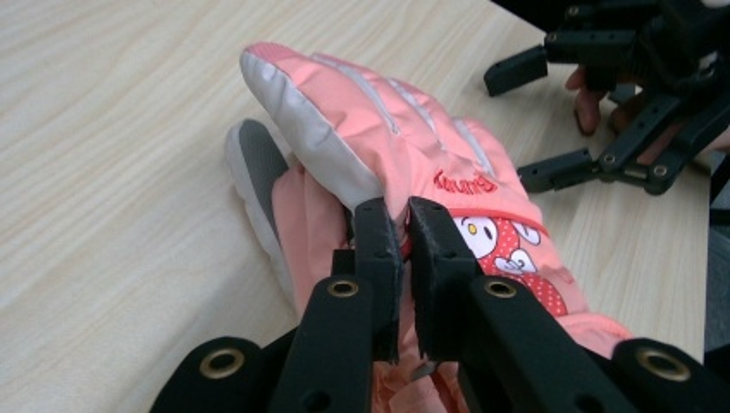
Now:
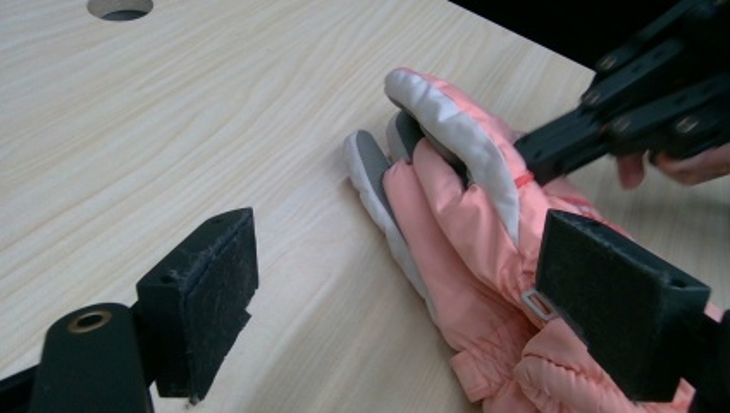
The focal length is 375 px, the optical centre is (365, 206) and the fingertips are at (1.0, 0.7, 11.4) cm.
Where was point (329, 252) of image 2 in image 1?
[199, 285]
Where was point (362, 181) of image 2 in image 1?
[246, 190]
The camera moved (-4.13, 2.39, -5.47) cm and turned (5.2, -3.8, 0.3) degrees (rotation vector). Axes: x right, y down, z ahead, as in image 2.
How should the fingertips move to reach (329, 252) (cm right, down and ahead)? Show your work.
In image 1: (199, 285)
Lens distortion: small
Corrected for the turn = (199, 285) rotated by (-5.2, 3.8, -0.3) degrees = (225, 320)
Shift in x = 225 − 329 = -104 px
Pixels from centre = 225 − 365 = -140 px
Depth = (focal length × move right − pixels from centre × move ahead) ÷ shift = (375 × (-4.13) − (-140) × (-5.47)) ÷ (-104) = (-1548.75 − 765.8) ÷ (-104) = -2314.55 ÷ (-104) = 22.3 cm
Right of the camera = (x − centre x) × depth ÷ focal length = (329 − 365) × 22.3 ÷ 375 = -2.1 cm
Down from the camera = (y − centre y) × depth ÷ focal length = (252 − 206) × 22.3 ÷ 375 = 2.7 cm
From the fingertips = (right, down, depth) − fingertips = (-2.1, 2.7, 22.3) − (1.0, 0.7, 11.4) = (-3.1, 2.0, 10.9) cm
Between the fingers? no
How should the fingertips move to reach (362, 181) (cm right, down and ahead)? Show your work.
In image 1: (246, 190)
Lens distortion: small
Corrected for the turn = (246, 190) rotated by (-5.2, 3.8, -0.3) degrees = (273, 225)
Shift in x = 273 − 362 = -89 px
Pixels from centre = 273 − 365 = -92 px
Depth = (focal length × move right − pixels from centre × move ahead) ÷ shift = (375 × (-4.13) − (-92) × (-5.47)) ÷ (-89) = (-1548.75 − 503.24) ÷ (-89) = -2051.99 ÷ (-89) = 23.1 cm
Right of the camera = (x − centre x) × depth ÷ focal length = (362 − 365) × 23.1 ÷ 375 = -0.2 cm
Down from the camera = (y − centre y) × depth ÷ focal length = (181 − 206) × 23.1 ÷ 375 = -1.5 cm
From the fingertips = (right, down, depth) − fingertips = (-0.2, -1.5, 23.1) − (1.0, 0.7, 11.4) = (-1.2, -2.2, 11.7) cm
Between the fingers? no
